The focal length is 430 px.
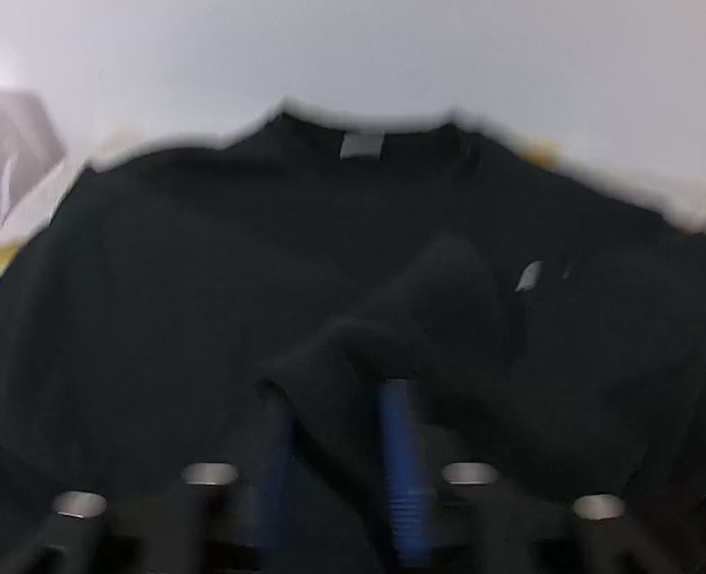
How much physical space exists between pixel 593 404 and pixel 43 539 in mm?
202

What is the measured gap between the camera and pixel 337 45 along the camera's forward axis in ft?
1.21

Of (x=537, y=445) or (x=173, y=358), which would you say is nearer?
(x=537, y=445)

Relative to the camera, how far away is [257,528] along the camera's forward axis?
66 millimetres

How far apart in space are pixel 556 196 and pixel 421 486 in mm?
283

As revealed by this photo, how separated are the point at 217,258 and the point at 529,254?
0.634 feet

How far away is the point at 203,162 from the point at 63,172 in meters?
0.23

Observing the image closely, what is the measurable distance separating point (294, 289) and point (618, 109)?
36.1 cm

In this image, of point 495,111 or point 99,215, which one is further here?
point 495,111

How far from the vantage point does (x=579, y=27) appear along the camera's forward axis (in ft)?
1.00

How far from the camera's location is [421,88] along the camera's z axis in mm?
384

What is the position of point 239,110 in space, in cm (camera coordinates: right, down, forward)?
(-12.2, -19.1, 43.2)

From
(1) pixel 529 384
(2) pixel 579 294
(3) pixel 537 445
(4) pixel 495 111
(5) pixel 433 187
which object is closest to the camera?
(3) pixel 537 445

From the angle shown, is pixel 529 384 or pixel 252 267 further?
pixel 252 267

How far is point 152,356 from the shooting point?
0.21 meters

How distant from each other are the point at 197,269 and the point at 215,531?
0.21 m

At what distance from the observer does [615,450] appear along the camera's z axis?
15.0cm

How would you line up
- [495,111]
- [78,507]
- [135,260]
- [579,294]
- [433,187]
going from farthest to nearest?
1. [495,111]
2. [433,187]
3. [135,260]
4. [579,294]
5. [78,507]

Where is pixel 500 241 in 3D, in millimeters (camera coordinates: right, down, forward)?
(95, -29, 268)

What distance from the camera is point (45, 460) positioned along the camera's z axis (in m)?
0.17

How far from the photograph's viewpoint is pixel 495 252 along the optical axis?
0.26 meters

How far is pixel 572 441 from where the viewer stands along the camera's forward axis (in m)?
0.16

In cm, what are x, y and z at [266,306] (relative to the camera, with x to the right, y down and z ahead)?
(-4.8, 1.1, 23.7)
